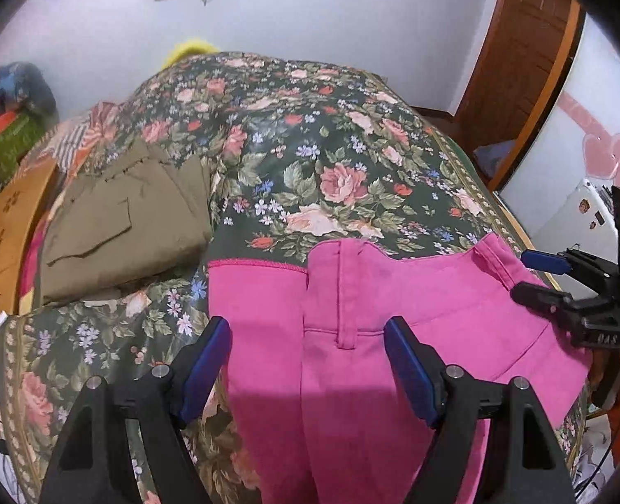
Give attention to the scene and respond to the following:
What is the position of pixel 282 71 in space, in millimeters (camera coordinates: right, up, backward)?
(-61, 416, -473)

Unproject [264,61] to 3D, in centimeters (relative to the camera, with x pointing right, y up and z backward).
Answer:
(-11.0, 46.7, -48.6)

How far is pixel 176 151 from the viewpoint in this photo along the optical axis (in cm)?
33.7

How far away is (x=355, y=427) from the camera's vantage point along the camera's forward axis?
0.09 metres

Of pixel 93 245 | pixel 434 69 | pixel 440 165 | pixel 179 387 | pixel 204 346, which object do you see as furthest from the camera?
pixel 434 69

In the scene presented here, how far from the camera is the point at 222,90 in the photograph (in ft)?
1.34

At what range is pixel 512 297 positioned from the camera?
5.60 inches

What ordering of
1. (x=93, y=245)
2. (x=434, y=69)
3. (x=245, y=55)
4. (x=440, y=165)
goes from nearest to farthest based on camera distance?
(x=93, y=245) < (x=440, y=165) < (x=245, y=55) < (x=434, y=69)

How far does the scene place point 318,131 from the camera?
293mm

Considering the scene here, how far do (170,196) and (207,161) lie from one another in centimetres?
9.1

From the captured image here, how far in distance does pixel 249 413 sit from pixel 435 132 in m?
0.49

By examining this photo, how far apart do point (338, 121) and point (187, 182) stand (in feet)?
0.69

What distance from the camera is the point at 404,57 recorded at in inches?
50.84

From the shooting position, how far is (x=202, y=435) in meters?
0.12

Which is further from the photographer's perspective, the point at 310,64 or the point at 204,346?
the point at 310,64

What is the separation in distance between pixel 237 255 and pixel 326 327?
106mm

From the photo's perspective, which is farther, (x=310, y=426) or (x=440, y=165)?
(x=440, y=165)

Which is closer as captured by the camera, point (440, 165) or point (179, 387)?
point (179, 387)

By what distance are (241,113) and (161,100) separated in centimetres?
26.4

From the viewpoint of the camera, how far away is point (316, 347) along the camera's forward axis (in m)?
0.12

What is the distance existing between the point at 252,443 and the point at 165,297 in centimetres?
14.9

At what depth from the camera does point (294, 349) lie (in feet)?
0.38

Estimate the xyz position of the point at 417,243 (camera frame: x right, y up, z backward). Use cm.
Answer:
(10.7, 0.8, -23.6)
